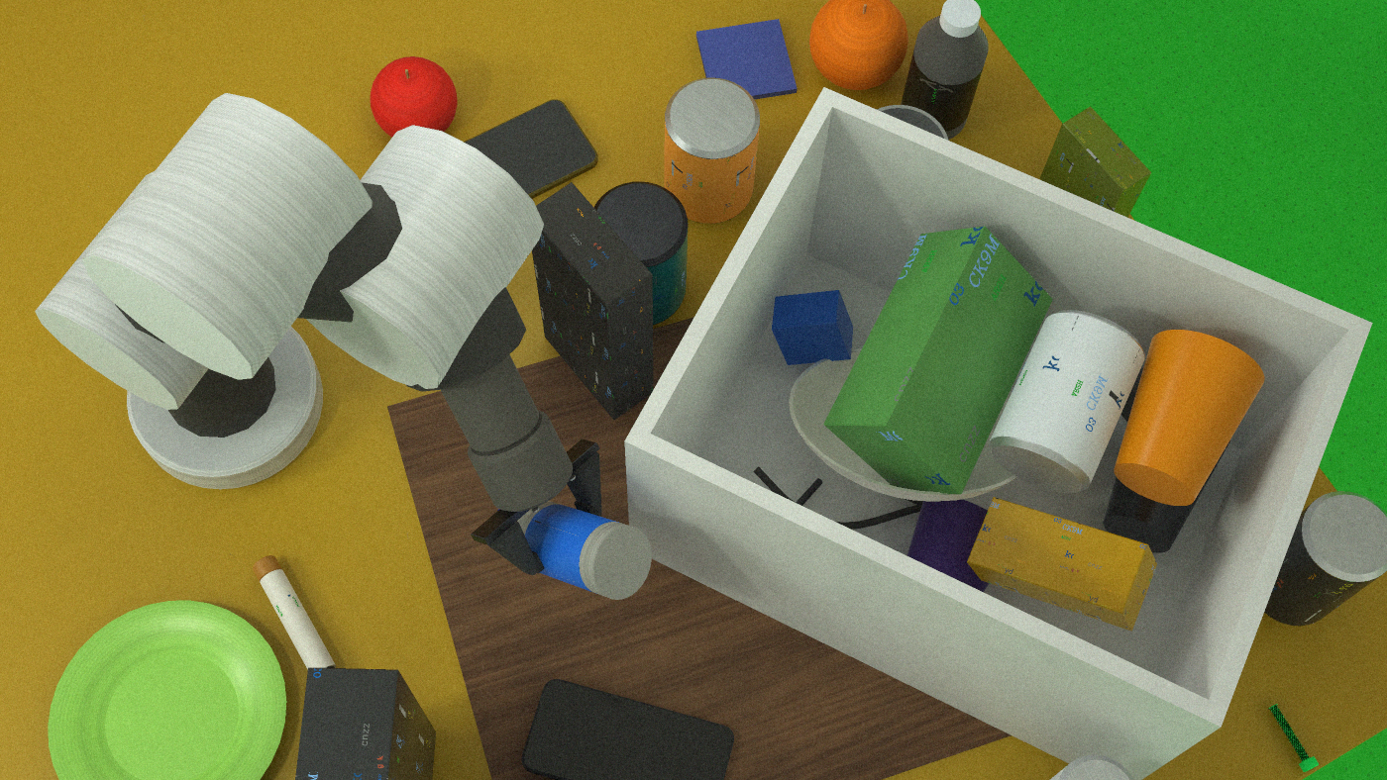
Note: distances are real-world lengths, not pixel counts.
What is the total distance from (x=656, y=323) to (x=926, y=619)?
0.371 meters

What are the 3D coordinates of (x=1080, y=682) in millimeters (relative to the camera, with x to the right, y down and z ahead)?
(242, 183, 1025)

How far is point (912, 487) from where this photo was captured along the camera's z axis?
1.158 meters

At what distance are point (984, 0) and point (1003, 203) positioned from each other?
4.752 ft

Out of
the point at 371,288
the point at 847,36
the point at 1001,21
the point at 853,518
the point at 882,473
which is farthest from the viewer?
the point at 1001,21

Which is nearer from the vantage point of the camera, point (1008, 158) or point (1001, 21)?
point (1008, 158)

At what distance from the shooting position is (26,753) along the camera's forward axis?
3.854ft

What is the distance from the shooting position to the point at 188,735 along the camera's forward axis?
3.864 feet

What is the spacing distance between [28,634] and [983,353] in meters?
0.725

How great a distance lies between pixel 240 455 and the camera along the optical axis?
123.1 centimetres

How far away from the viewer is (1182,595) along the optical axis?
1.233m

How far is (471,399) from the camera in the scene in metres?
1.026

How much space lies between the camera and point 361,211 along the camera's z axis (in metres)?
0.931

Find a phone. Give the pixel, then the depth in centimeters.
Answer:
(620, 738), 117.7 centimeters

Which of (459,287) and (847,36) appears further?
(847,36)

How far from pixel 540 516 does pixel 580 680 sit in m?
0.162

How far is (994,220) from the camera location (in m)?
1.169

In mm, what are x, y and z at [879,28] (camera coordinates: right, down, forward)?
(153, -298, 1349)

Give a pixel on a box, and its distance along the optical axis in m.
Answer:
[1095, 164], 1.293 m
